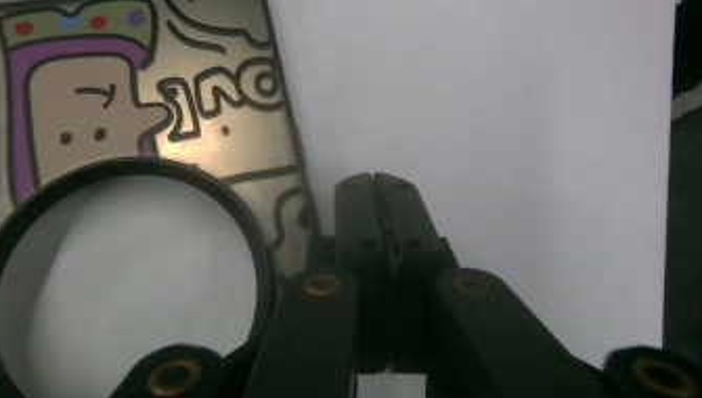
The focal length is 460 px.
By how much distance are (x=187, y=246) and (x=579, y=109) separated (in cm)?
12.1

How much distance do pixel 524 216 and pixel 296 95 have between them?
0.232ft

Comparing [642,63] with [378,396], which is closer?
[378,396]

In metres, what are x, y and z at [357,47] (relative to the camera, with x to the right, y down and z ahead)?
(0.002, -0.044, 0.131)

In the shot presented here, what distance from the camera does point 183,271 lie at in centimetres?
10.3

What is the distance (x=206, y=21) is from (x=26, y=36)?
40 millimetres

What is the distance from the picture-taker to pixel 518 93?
139 millimetres

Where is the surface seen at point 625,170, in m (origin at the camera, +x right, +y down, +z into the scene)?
(0.082, -0.009, 0.139)

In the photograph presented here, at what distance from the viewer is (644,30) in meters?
0.158

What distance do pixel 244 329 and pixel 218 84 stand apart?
5.7 centimetres

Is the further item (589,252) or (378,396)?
(589,252)

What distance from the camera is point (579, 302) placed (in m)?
0.124

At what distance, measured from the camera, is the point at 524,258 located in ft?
0.406

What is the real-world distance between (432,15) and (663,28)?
0.086 metres

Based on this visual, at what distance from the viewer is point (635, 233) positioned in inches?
5.26

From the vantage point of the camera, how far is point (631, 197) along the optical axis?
0.137m

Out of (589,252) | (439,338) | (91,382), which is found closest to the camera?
(439,338)

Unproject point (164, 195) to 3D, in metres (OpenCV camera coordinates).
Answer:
(-0.045, -0.001, 0.107)

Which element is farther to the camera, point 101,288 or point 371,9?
point 371,9

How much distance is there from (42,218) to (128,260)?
2.0 cm

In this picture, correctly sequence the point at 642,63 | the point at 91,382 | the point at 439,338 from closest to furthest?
the point at 439,338, the point at 91,382, the point at 642,63

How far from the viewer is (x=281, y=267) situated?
8.6 cm

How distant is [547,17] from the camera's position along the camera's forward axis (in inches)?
5.90
